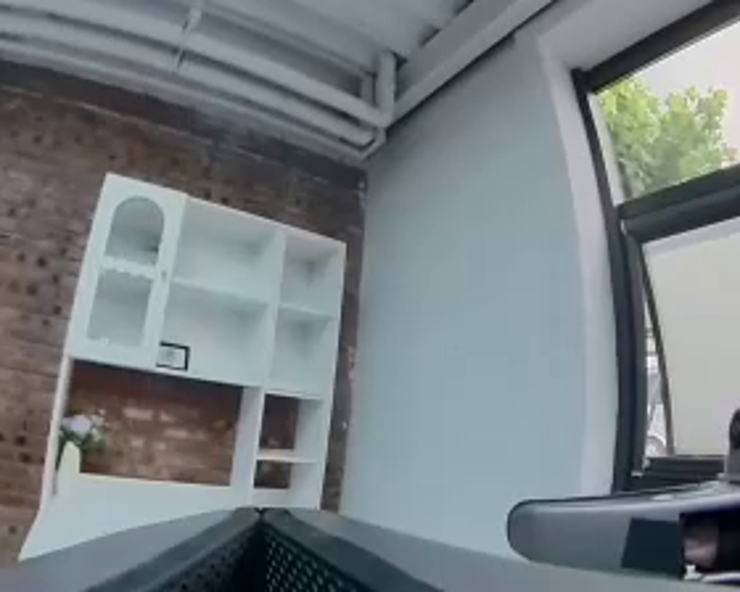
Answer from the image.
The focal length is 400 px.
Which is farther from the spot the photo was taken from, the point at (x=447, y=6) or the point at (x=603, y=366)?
the point at (x=447, y=6)
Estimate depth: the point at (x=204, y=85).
1.58 metres
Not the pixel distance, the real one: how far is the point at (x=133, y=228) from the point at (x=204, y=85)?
0.81 metres
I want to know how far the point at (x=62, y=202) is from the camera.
1.27 metres
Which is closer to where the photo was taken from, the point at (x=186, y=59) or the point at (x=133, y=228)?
the point at (x=133, y=228)
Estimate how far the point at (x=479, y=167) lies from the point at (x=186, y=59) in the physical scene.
1.31 metres
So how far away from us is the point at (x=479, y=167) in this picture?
1.67 metres
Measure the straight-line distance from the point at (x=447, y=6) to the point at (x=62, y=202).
1.90 metres
